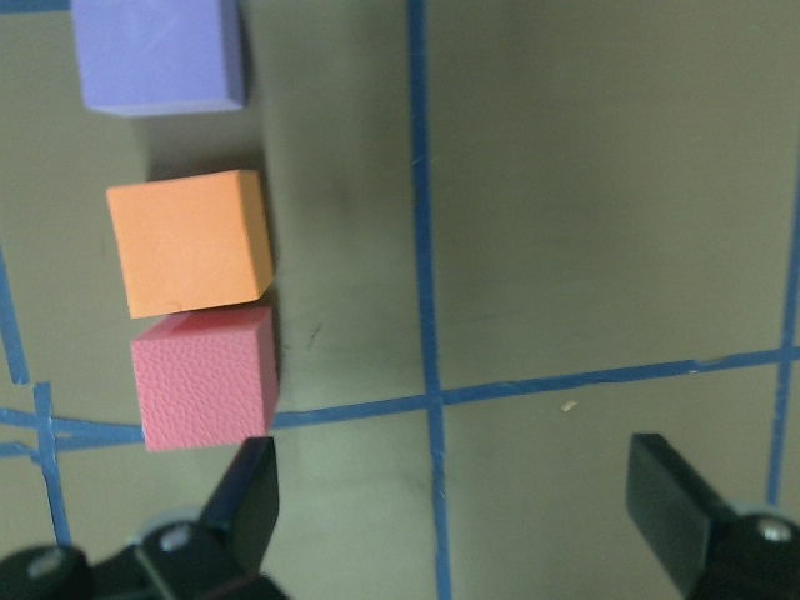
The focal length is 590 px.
Relative to where the hand is now, is the purple block seen at 154,56 left or right?
(A) right
(B) left
Answer: B
Need to know: does aligning with the orange block seen at 193,243 require a leftward move of the jaws?
(A) Yes
(B) No
Answer: A
Point the gripper at the orange block seen at 193,243: going by the camera picture, up or down?
(A) down
(B) up
Answer: B
How much does the wrist need to advance for the fingertips to be even with the orange block seen at 193,243?
(A) 7 centimeters
(B) 4 centimeters
(C) 12 centimeters
Answer: C
Moving forward 20 centimeters along where it's aimed, does the hand stay short of the purple block seen at 154,56?
(A) Yes
(B) No
Answer: B
wrist cam: the purple block seen at 154,56 above or below the jaws' center line, how far
(A) 12 centimeters up
(B) 12 centimeters down
Answer: A
